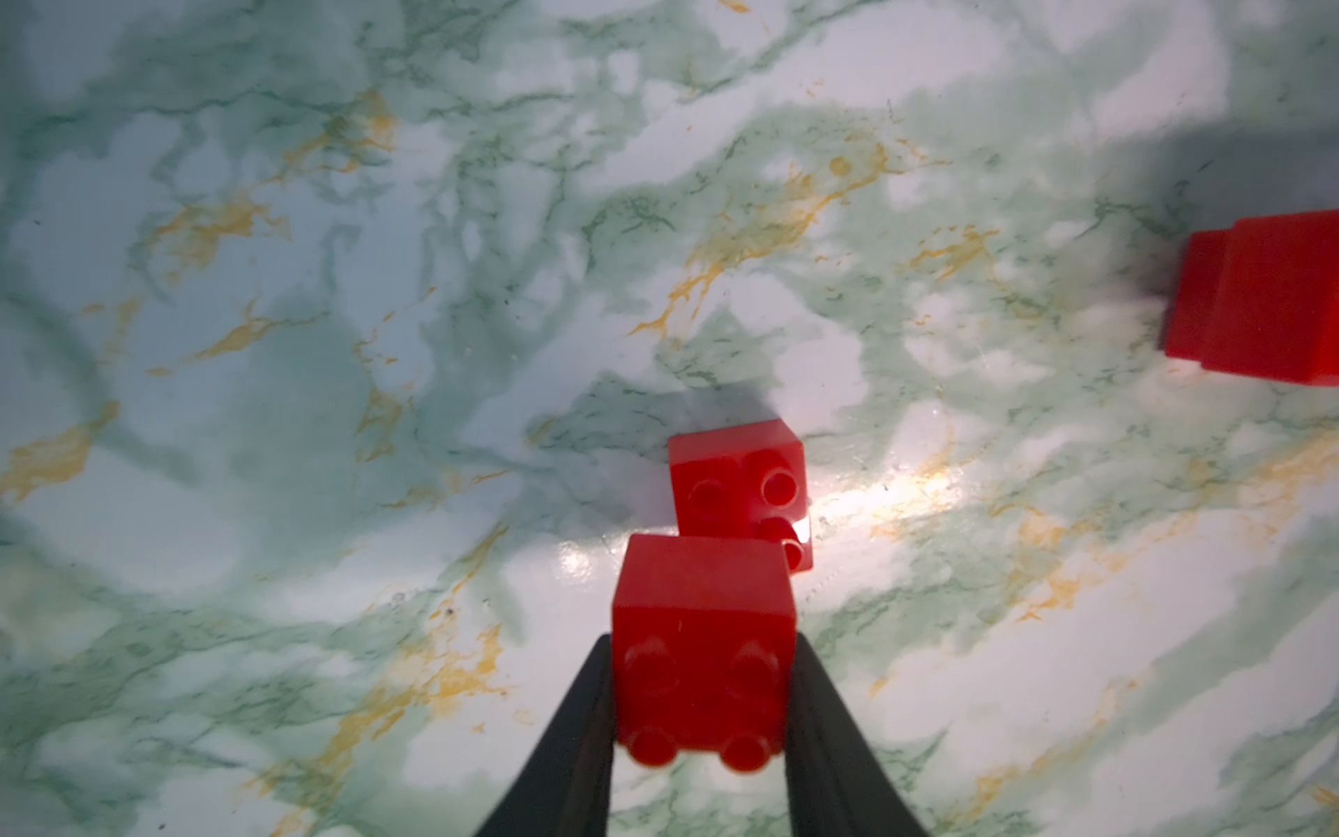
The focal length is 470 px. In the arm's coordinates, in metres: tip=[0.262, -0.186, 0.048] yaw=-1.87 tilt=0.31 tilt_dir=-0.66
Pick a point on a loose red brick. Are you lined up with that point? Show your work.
Loose red brick: pixel (734, 476)
Going straight down, the gripper lands at: (691, 658)
Offset right in the image ~ 0.012 m
Offset up in the image ~ 0.029 m
Image right, in the arm's axes = (cos(yaw), sin(yaw)) = (cos(-1.87), sin(-1.87)) = (-0.295, -0.956)
Image up, in the arm's axes = (-sin(yaw), cos(yaw)) = (0.956, -0.295)
Move = offset right * image right + offset up * image up = 0.012 * (-0.295, -0.956) + 0.029 * (0.956, -0.295) = (0.024, -0.020) m
Target = tip + move = (0.262, -0.186) + (0.024, -0.020) = (0.286, -0.206) m
Distance to move = sqrt(0.024**2 + (-0.020)**2) = 0.031 m
Lined up (within 0.02 m)? 0.031 >= 0.02, so no
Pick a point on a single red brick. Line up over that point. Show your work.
Single red brick: pixel (699, 600)
Going straight down, the gripper lands at: (691, 658)
Offset right in the image ~ 0.000 m
Offset up in the image ~ 0.018 m
Image right, in the arm's axes = (cos(yaw), sin(yaw)) = (cos(-1.87), sin(-1.87)) = (-0.295, -0.956)
Image up, in the arm's axes = (-sin(yaw), cos(yaw)) = (0.956, -0.295)
Move = offset right * image right + offset up * image up = 0.000 * (-0.295, -0.956) + 0.018 * (0.956, -0.295) = (0.017, -0.005) m
Target = tip + move = (0.262, -0.186) + (0.017, -0.005) = (0.279, -0.191) m
Distance to move = sqrt(0.017**2 + (-0.005)**2) = 0.018 m
Lined up before moving (within 0.02 m)? 0.018 < 0.02, so yes
